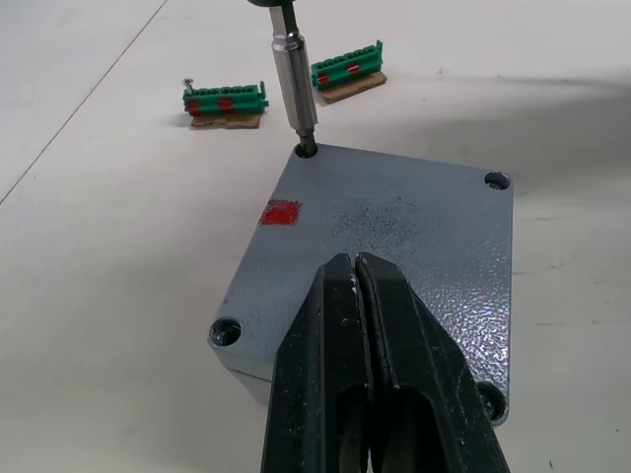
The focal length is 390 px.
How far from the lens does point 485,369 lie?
0.291 ft

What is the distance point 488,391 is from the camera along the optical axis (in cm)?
8.7

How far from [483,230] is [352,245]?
3.8 centimetres

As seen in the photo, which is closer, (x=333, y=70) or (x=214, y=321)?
(x=214, y=321)

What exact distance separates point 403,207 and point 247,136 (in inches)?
4.87

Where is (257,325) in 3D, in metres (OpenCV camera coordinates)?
(-0.014, 0.023, 0.097)

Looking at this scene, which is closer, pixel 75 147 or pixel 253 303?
pixel 253 303

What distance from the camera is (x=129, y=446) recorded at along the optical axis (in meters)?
0.12

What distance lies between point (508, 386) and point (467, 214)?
0.162 feet

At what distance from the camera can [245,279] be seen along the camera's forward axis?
10.5 centimetres

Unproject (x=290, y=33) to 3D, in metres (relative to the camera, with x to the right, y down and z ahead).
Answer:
(-0.006, -0.051, 0.098)

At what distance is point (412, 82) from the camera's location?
231 millimetres

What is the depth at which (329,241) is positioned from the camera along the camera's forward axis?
111 mm

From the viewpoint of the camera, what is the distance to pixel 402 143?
0.20 meters

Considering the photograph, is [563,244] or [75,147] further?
[75,147]

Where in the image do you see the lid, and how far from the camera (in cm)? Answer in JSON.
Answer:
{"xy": [394, 231], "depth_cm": 11.3}

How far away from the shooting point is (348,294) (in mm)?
72
